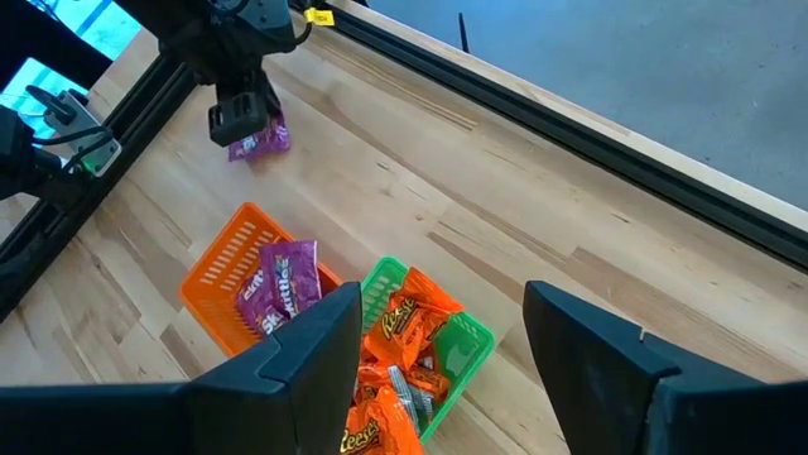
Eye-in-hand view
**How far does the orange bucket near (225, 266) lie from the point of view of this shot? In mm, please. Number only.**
415

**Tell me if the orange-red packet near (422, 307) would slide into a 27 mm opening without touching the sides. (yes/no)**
no

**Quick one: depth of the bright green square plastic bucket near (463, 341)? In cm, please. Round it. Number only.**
34

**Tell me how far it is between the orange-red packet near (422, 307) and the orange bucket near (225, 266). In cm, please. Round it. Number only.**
22

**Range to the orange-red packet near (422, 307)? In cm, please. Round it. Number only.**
31

